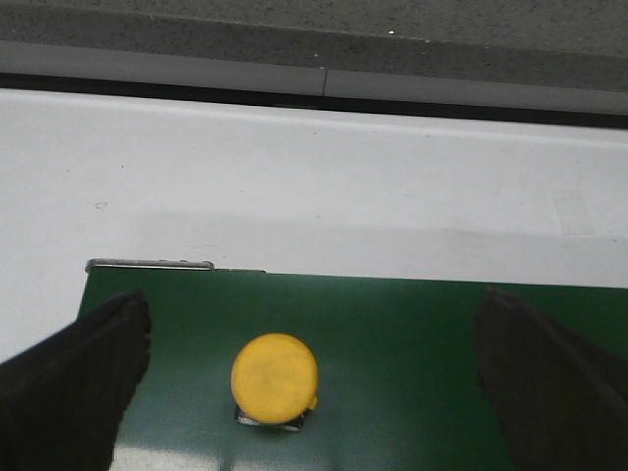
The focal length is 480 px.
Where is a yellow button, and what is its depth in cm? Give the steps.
Location: (276, 368)
Endpoints: (274, 334), (274, 423)
Size in the image = 423 - 334 = 89 px
Physical size ≈ 3.7 cm
Distance = focal length * physical size / size in the image = 480 * 3.7 / 89 = 20.0 cm
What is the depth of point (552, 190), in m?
0.439
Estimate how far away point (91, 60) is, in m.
0.423
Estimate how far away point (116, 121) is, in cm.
43.6
